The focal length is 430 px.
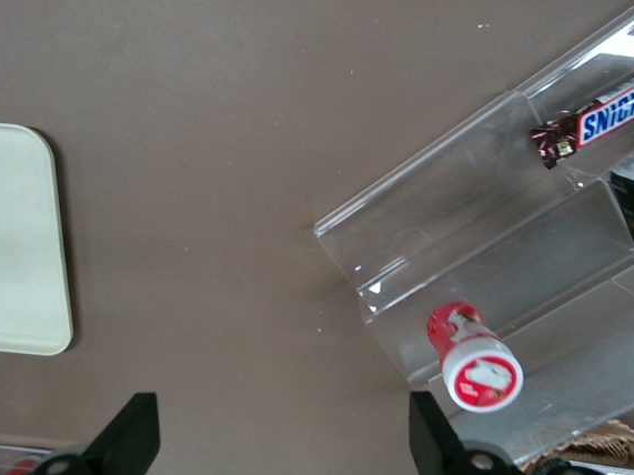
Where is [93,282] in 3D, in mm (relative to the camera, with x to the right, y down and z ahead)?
(-255, 51, 482)

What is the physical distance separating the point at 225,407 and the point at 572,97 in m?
0.511

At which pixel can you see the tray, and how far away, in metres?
(8,260), 0.475 metres

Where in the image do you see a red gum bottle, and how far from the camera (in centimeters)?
(474, 357), 30.1 centimeters

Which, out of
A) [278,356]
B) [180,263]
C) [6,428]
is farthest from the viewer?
[6,428]

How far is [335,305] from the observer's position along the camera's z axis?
481 millimetres

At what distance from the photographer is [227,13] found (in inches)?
15.64

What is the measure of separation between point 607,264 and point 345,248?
0.280 m

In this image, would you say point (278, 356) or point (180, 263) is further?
point (278, 356)

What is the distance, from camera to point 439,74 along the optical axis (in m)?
0.407

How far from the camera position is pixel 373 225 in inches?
17.79

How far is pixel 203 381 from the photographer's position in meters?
0.516

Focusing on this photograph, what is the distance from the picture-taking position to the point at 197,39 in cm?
40.4

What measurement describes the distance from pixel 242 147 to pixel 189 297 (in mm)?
182

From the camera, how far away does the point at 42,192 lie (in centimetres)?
45.1

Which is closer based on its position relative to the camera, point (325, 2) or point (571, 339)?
point (325, 2)

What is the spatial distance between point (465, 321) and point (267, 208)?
0.738ft

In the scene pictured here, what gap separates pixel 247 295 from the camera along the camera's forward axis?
48.1cm

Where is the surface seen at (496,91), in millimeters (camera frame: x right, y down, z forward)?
(171, -139, 409)
